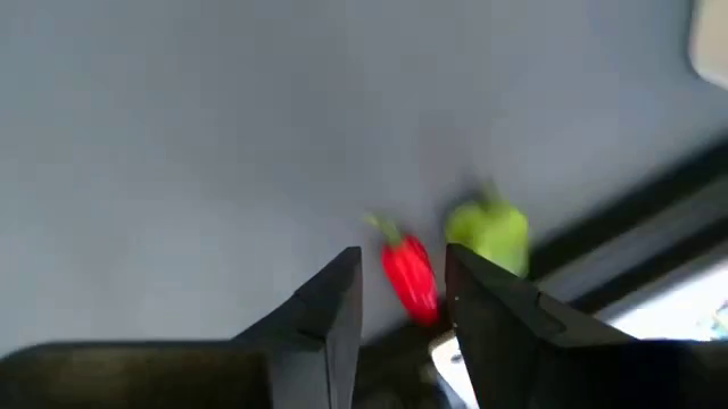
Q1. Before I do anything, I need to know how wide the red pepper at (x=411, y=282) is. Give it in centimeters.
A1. 1.8 cm

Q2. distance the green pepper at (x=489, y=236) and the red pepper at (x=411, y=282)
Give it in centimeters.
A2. 3.6 cm

